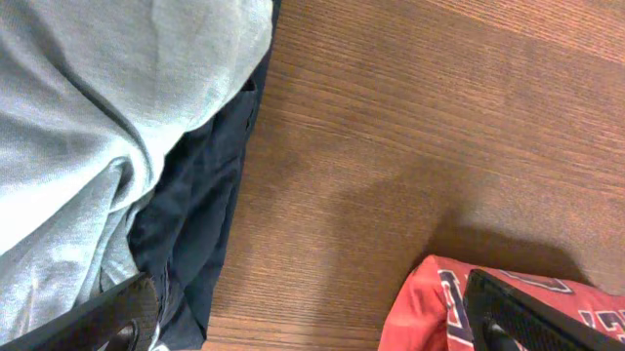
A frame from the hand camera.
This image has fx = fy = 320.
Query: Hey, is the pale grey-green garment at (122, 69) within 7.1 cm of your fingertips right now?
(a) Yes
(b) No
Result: b
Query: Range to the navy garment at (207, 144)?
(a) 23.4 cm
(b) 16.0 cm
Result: b
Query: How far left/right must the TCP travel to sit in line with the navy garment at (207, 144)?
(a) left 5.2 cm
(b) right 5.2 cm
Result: a
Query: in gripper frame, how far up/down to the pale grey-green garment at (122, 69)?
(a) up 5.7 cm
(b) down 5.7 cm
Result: a
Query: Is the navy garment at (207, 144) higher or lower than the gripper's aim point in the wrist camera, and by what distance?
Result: up 1.6 cm
